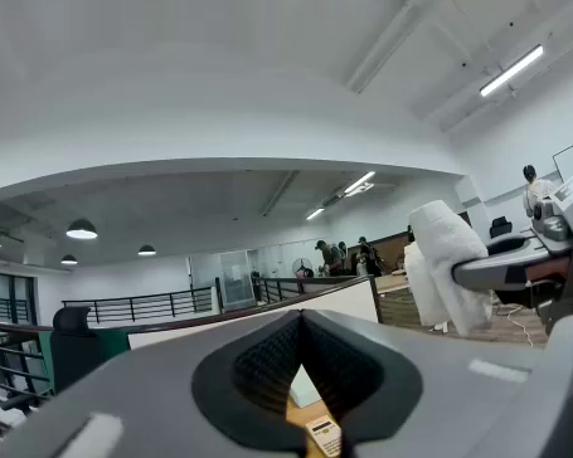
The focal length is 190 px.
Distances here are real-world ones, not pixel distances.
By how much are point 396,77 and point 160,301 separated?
8624 millimetres

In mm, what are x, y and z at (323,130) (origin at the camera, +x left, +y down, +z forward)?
(-386, -1085, 1899)

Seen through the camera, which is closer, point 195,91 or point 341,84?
point 195,91

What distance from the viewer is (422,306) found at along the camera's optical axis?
208 mm

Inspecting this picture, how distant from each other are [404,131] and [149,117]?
3386 mm

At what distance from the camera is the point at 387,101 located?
102.39 inches

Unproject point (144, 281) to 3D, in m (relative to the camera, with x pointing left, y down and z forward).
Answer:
(4.671, 1.729, 5.463)

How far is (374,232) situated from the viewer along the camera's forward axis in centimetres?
559.5

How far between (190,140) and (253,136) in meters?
0.544

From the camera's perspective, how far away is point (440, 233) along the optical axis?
17.4 centimetres

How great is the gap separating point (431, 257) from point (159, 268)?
282.57 inches

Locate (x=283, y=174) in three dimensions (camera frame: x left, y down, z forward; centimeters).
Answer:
(7.7, -140.8, 476.3)

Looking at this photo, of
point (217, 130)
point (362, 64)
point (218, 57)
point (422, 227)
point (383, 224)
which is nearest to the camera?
point (422, 227)

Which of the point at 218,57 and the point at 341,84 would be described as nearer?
the point at 218,57

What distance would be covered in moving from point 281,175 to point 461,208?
456.0 centimetres

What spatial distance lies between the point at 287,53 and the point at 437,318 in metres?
3.137

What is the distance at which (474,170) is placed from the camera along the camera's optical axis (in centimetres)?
294.4

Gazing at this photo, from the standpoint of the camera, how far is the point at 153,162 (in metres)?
1.305

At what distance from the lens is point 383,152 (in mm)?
2150

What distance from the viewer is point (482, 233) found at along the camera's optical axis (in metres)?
2.988

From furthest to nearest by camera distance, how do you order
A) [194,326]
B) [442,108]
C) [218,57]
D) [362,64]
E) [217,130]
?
1. [442,108]
2. [362,64]
3. [218,57]
4. [217,130]
5. [194,326]

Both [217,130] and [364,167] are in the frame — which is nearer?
[217,130]

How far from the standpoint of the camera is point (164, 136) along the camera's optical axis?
4.419ft
